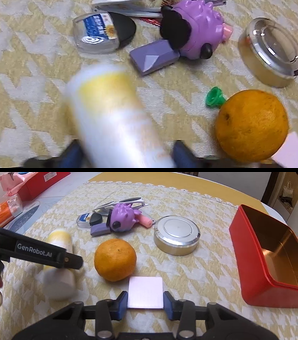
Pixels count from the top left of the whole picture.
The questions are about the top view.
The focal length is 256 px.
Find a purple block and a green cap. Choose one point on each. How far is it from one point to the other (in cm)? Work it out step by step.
Purple block: pixel (154, 58), depth: about 19.5 cm
Green cap: pixel (215, 97), depth: about 19.3 cm
Offset across the image: about 5.8 cm
Depth offset = 19.5 - 19.3 = 0.2 cm
Distance = sqrt(offset across the image^2 + depth offset^2) = sqrt(5.8^2 + 0.2^2) = 5.8 cm
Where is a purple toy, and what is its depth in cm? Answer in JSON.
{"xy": [192, 27], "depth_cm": 18.9}
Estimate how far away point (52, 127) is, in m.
0.17
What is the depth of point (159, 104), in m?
0.19
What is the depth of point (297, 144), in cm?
18.1
